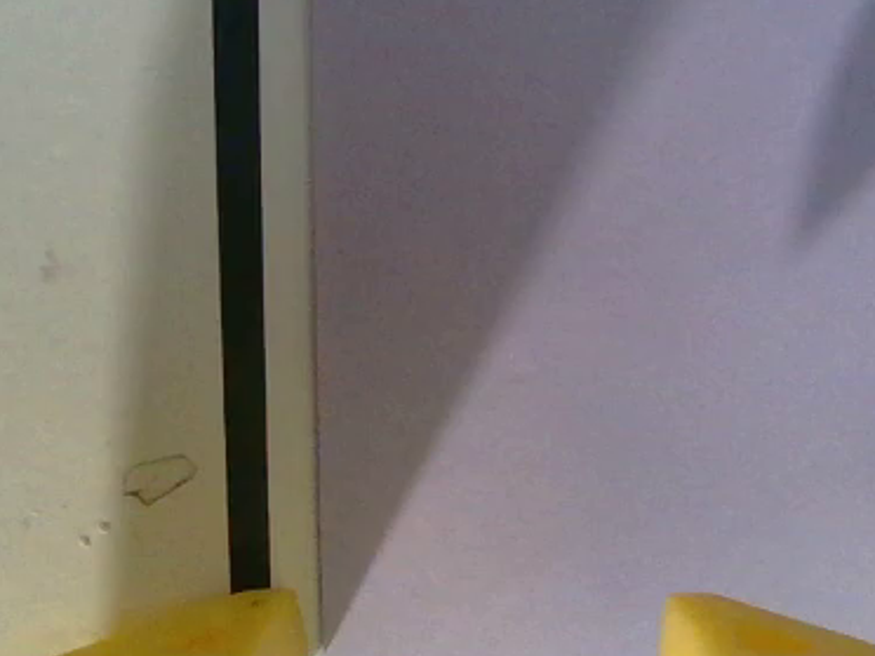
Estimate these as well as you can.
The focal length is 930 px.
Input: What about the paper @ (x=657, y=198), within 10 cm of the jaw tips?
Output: yes
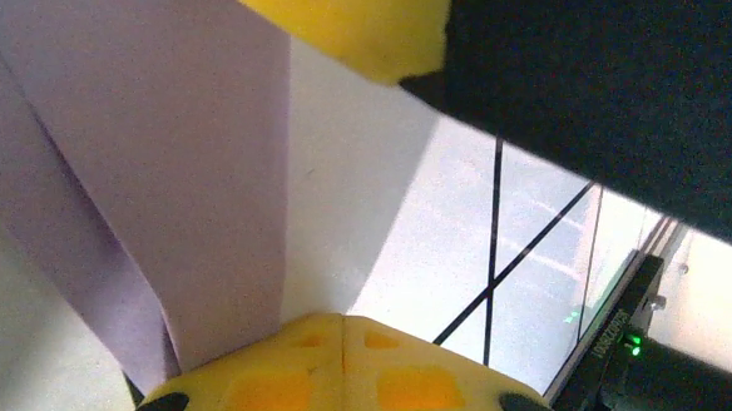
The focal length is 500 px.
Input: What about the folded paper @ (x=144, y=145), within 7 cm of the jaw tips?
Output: yes
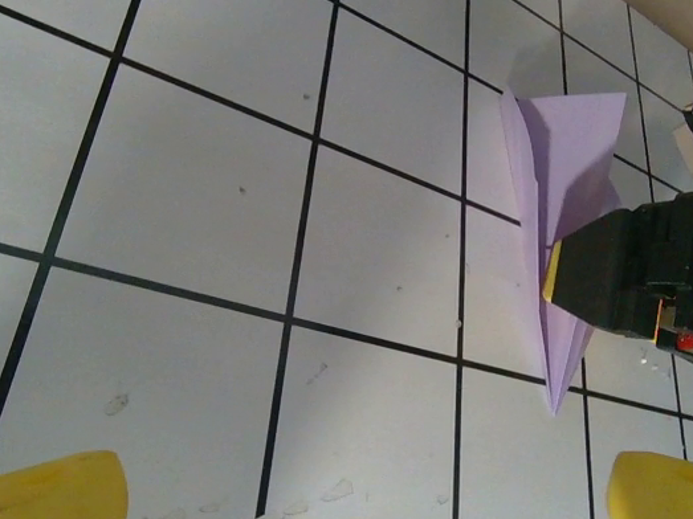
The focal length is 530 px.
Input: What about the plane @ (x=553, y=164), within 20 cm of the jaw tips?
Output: no
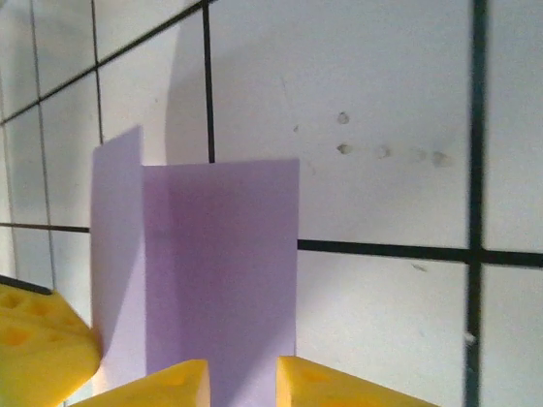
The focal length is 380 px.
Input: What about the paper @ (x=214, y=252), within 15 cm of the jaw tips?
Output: yes
